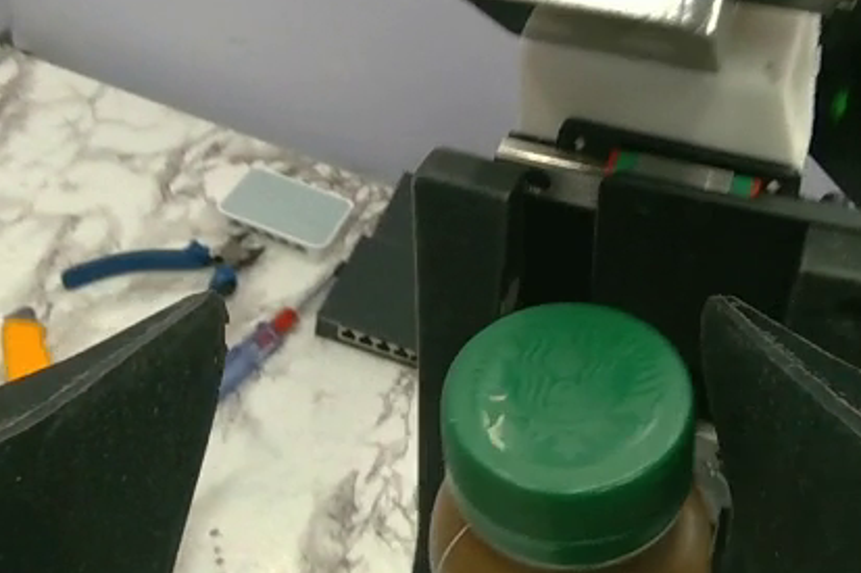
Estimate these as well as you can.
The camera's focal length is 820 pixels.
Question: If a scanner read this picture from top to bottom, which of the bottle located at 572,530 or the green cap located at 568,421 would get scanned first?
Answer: The green cap.

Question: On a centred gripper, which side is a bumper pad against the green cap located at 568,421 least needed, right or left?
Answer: Left.

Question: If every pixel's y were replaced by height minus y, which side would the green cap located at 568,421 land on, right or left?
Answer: Right.

